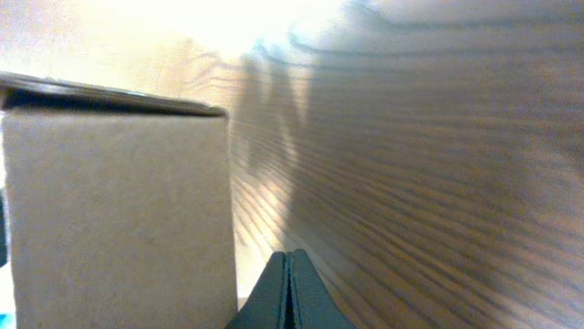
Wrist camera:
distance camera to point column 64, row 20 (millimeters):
678
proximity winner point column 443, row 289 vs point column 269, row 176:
point column 443, row 289
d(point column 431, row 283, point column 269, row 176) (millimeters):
194
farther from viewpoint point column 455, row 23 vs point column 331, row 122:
point column 331, row 122
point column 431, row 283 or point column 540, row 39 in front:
point column 540, row 39
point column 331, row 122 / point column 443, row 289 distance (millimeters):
140
